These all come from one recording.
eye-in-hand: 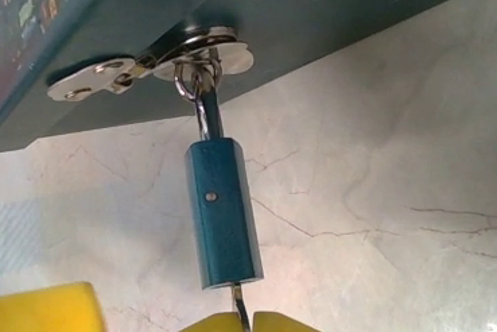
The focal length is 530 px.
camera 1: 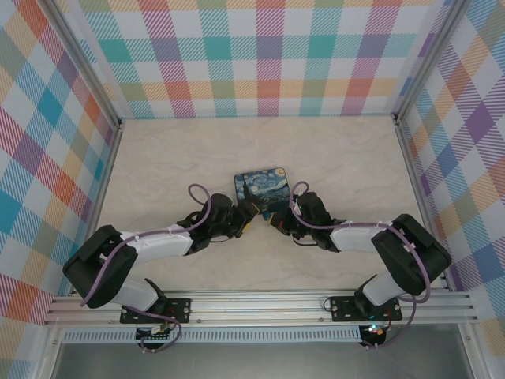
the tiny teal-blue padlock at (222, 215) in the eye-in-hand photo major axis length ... 1.0 in
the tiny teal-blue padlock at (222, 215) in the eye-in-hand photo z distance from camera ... 3.4 in
